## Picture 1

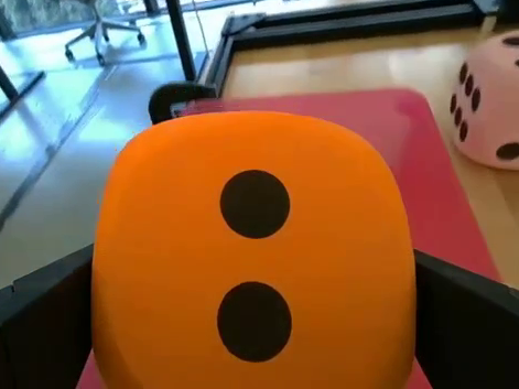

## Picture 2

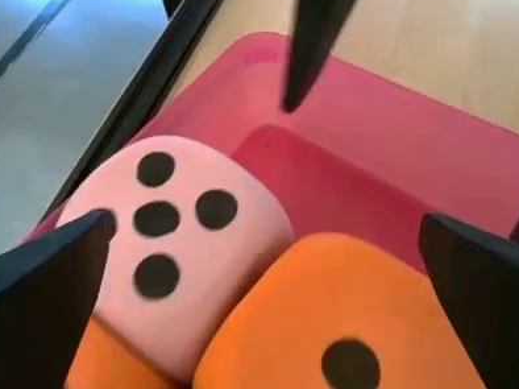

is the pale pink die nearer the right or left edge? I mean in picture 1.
right
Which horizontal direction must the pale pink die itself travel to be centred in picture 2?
right
